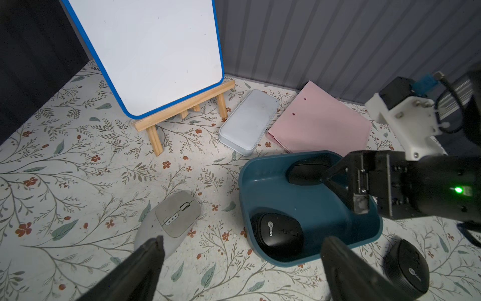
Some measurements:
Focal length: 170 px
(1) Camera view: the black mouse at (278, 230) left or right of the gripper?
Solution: right
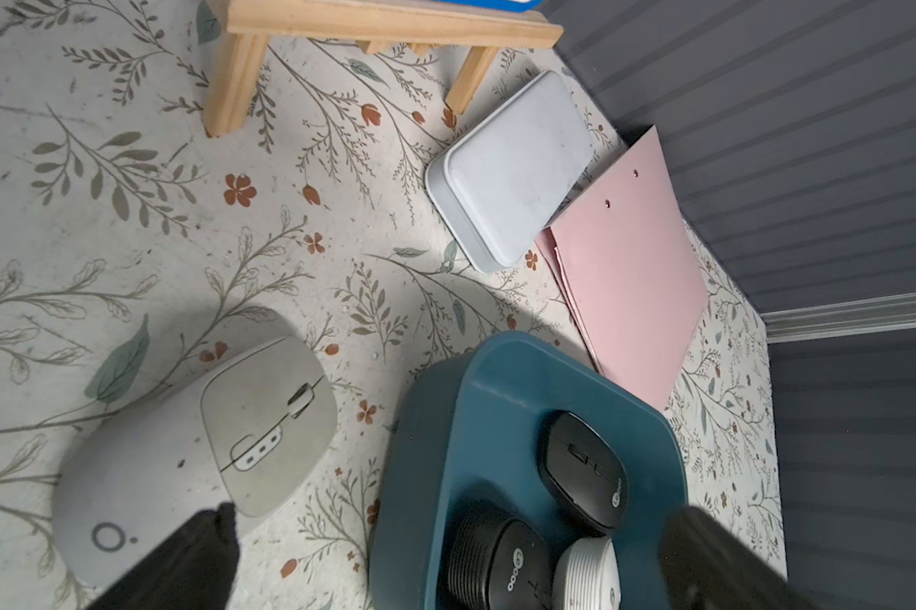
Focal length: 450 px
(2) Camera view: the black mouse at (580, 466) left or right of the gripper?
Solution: right
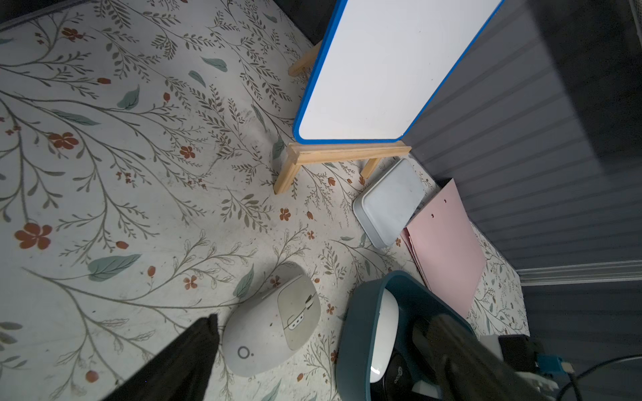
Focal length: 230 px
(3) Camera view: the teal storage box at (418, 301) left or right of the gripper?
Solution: right
